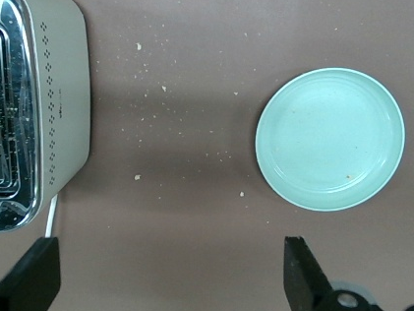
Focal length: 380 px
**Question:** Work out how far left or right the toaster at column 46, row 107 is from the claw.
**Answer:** Left 5.4 inches

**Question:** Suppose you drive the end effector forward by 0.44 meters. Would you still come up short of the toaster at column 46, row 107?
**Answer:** No

